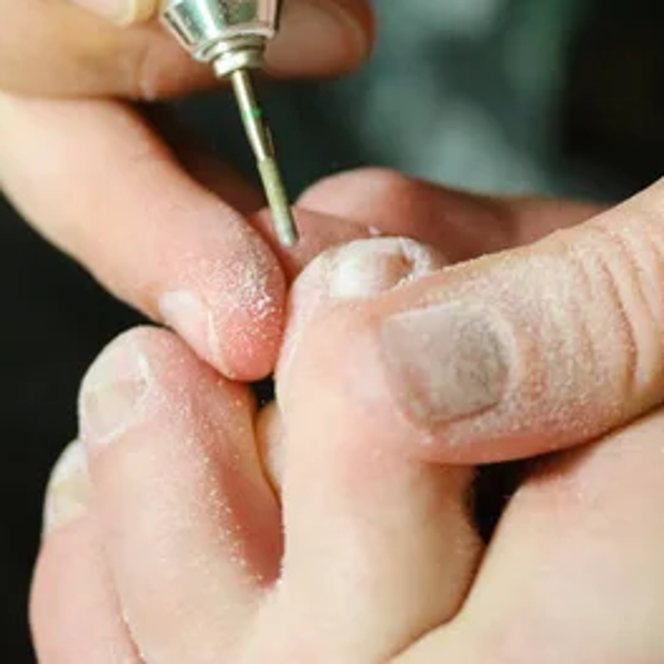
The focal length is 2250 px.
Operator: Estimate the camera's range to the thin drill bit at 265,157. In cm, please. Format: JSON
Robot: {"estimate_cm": 25.8}
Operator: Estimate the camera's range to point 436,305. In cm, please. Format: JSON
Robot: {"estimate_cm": 22.9}
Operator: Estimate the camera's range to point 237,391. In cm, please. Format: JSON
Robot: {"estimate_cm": 26.7}
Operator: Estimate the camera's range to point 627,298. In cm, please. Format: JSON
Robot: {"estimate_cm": 23.0}
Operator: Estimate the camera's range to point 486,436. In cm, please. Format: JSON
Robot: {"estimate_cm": 23.1}
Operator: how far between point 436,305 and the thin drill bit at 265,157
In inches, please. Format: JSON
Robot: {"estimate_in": 1.5}
